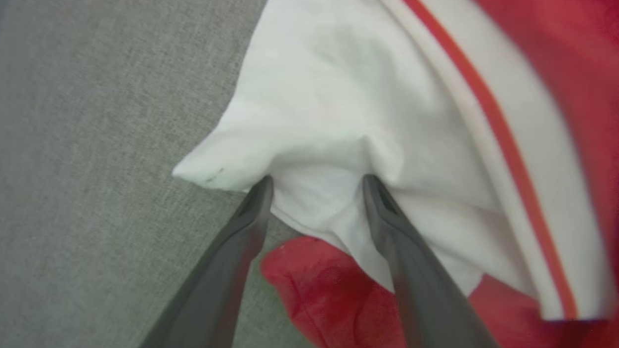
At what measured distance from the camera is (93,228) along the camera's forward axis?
3.65 inches

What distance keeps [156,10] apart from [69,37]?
3.9 cm

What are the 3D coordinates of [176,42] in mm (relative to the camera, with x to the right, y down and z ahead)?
(-47, -46, 82)

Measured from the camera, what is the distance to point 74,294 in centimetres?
9.8

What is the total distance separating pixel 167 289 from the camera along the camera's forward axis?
9.4 cm

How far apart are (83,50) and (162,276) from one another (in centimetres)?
9.2

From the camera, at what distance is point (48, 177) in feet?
0.303

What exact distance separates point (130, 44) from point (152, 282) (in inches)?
3.57

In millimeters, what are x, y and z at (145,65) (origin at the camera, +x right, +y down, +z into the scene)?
(-59, -39, 84)

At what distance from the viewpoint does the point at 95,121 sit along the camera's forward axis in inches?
3.46

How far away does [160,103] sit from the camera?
8.6cm

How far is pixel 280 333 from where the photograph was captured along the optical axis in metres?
0.095

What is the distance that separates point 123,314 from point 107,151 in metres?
0.067

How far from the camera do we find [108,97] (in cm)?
8.7

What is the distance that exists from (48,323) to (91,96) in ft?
0.344

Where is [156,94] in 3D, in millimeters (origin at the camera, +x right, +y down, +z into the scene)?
(-56, -29, 85)

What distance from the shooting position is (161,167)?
8.8 centimetres

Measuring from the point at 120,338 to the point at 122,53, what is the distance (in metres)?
0.116
